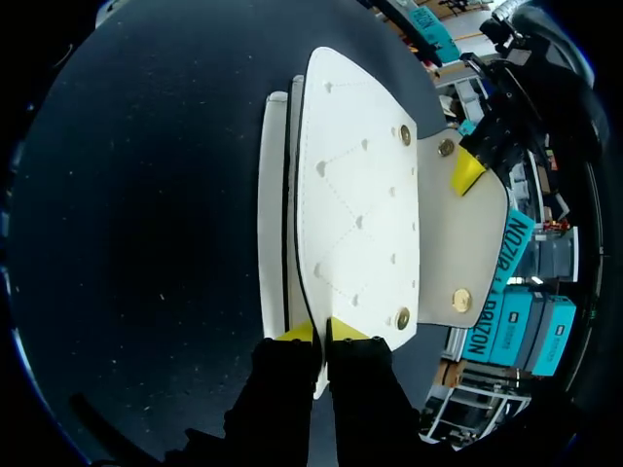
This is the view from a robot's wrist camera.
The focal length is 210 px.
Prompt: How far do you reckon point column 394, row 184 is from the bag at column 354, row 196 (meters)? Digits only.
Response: 0.046

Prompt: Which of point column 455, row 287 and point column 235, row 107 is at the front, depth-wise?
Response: point column 235, row 107

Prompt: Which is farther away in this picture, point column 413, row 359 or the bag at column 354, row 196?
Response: point column 413, row 359

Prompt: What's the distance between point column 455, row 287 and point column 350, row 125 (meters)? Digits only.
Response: 0.152

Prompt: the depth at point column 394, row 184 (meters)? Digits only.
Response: 0.139

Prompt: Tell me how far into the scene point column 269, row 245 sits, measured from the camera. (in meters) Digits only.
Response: 0.127

